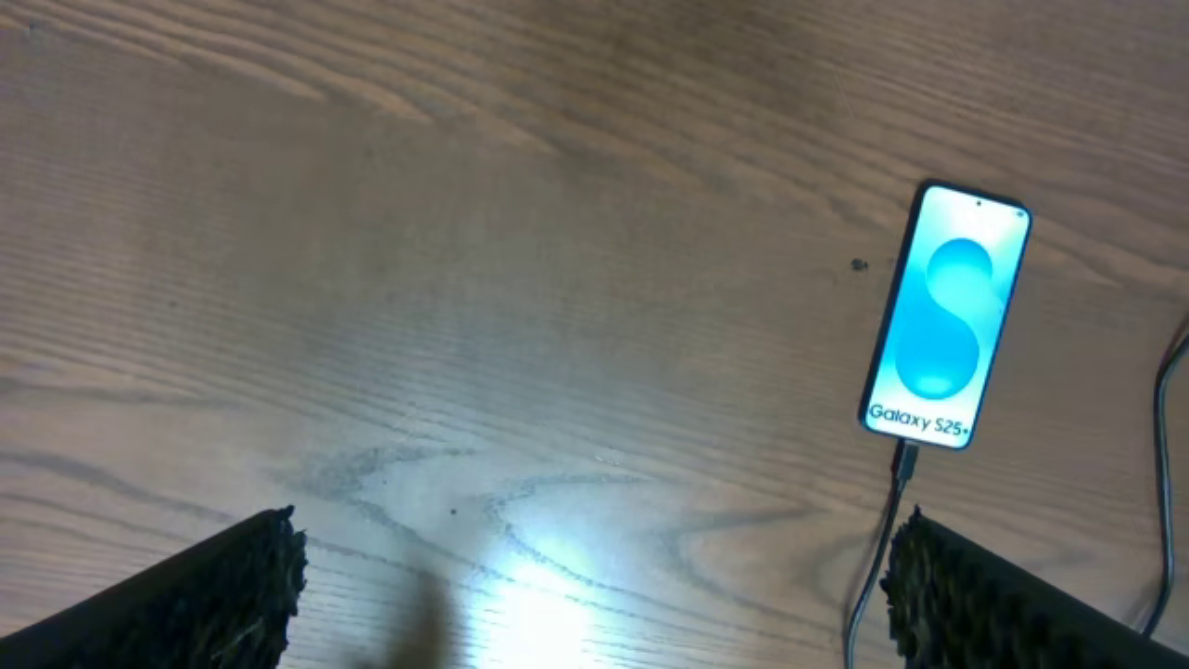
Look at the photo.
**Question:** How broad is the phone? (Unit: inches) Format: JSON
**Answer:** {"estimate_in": 3.0}

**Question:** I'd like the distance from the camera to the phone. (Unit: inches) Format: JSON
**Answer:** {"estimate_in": 14.7}

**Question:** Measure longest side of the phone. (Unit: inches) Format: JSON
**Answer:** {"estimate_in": 6.3}

